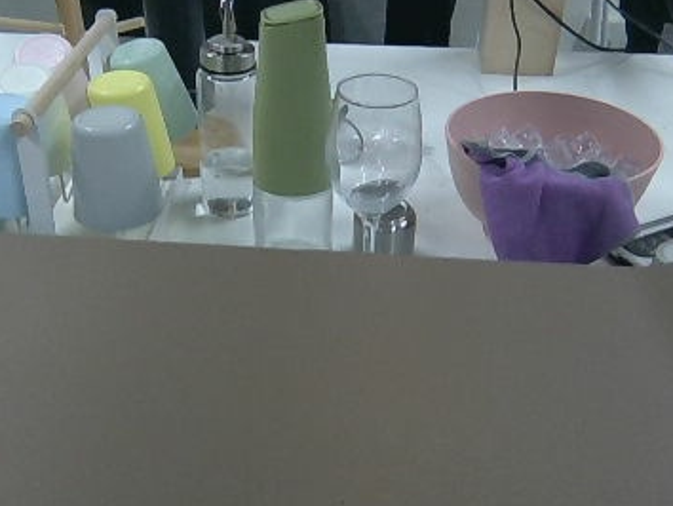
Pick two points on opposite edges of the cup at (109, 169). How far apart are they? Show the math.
True span: about 6.3 cm
Edges: (74, 171), (154, 167)
Apparent span = sqrt((154 - 74)^2 + (171 - 167)^2) = 80 px
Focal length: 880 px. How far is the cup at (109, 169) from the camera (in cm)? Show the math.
Depth = focal length * true span / apparent span = 880 * 6.3 / 80 = 69.3 cm
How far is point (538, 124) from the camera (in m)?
0.90
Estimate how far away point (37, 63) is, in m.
0.79
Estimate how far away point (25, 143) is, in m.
0.68
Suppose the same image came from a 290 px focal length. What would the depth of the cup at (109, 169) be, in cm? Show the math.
Depth = focal length * true span / apparent span = 290 * 6.3 / 80 = 22.8 cm
